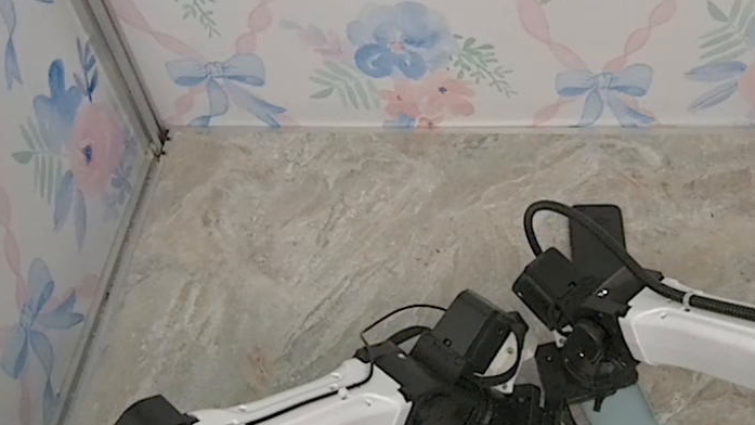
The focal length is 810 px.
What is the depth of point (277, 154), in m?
1.207
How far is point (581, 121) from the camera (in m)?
1.262
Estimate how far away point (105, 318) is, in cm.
105.9
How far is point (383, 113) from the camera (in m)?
1.246
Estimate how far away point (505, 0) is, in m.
1.092
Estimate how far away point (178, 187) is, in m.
1.168
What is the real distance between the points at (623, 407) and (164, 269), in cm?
62.3
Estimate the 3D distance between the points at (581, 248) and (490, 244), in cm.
12.4
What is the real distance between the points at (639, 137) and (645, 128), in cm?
3.1
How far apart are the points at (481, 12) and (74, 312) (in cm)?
67.1
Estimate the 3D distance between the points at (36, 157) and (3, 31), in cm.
15.0
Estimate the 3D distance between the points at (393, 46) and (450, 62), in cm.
8.5
